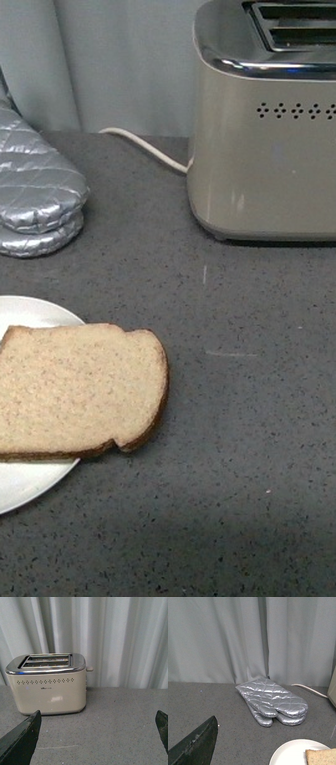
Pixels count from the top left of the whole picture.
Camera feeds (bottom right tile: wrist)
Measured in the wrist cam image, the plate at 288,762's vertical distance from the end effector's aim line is 27cm down.
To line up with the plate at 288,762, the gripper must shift right.
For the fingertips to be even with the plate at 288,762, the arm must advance 16cm.
